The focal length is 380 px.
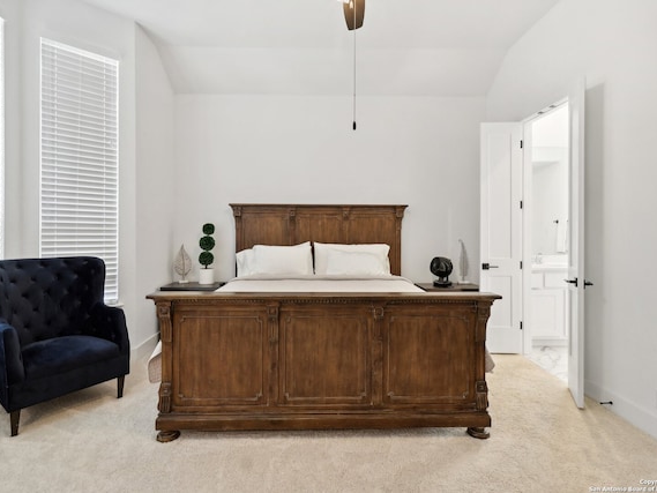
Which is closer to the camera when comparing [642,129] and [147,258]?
[642,129]

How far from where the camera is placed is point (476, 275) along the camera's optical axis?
185 inches

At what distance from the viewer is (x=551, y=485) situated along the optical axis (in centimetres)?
190

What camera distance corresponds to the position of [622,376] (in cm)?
267

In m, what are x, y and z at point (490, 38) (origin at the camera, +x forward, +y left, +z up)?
(4.01, -1.67, 2.15)

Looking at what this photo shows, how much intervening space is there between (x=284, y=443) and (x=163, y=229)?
9.50ft

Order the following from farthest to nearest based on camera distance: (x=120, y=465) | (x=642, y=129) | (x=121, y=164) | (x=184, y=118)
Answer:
(x=184, y=118)
(x=121, y=164)
(x=642, y=129)
(x=120, y=465)

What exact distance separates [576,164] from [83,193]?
4.04 m

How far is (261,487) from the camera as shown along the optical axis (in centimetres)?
185

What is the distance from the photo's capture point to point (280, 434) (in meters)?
2.33

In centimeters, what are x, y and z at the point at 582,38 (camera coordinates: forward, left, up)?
(307, -199, 164)

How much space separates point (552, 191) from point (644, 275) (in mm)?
2649

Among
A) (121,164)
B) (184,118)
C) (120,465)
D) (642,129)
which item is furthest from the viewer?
(184,118)

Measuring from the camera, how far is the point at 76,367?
256cm

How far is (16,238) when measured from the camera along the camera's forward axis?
9.73 feet

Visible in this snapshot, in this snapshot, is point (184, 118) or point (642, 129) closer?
point (642, 129)

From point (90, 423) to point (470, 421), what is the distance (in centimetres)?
240

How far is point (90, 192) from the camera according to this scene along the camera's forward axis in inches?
133

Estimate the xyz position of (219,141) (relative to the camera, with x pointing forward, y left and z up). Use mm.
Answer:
(4592, 1315, 1270)

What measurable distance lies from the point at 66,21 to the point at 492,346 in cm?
503

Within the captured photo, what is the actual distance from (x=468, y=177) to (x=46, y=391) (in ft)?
15.0

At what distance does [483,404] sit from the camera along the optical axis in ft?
7.71

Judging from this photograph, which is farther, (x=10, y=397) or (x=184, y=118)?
(x=184, y=118)
